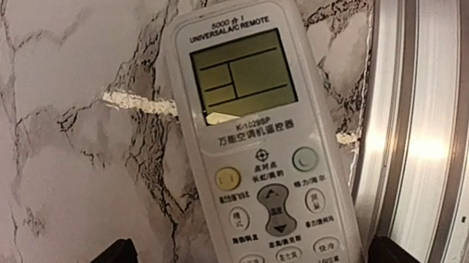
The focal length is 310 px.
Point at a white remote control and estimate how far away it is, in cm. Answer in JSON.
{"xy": [263, 173], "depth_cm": 11.0}
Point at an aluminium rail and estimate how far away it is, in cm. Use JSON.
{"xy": [437, 99], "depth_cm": 11.3}
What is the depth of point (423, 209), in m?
0.109
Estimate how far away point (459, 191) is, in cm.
10.7
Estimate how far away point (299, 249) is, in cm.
10.6
